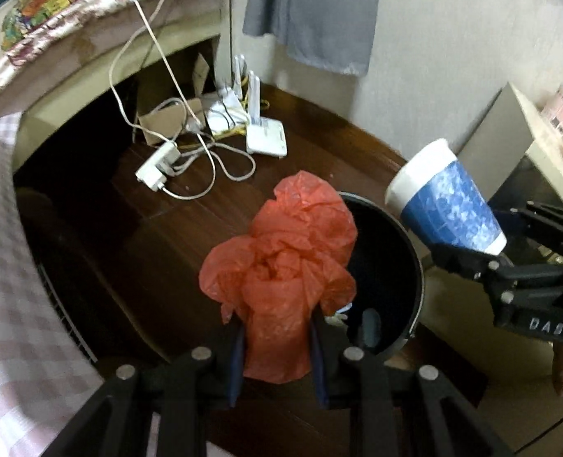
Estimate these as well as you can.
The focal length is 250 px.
1. Depth of point column 365, row 201 from the viewer? Roughly is fine. Reply in plain English.
Approximately 34 centimeters.
2. In the actual world, point column 365, row 201 is how far from point column 431, row 327? Roughly is fine. Reply in plain English.
They're about 36 centimeters apart.
3. From where this photo was taken, how far away is point column 477, row 227? Roughly is fine. Reply in plain English.
Point column 477, row 227 sits about 12 centimeters away.
4. How far does point column 272, row 181 sit from point column 129, row 406? Roughly is fine. Reply in plain English.
Roughly 64 centimeters.
5. Checking: how far is point column 233, row 140 from my camera right now? Roughly is fine. Reply in plain English.
The depth is 71 centimeters.
6. Give me the depth of point column 272, row 181. Roughly is fine. Reply in plain English.
66 centimeters, roughly.
7. distance from camera to point column 232, row 441? Roughly is fine. Reply in plain English.
Looks like 37 centimeters.
8. Distance of point column 431, row 327 from the lens? Roughly is fine. Reply in plain English.
Looks like 47 centimeters.
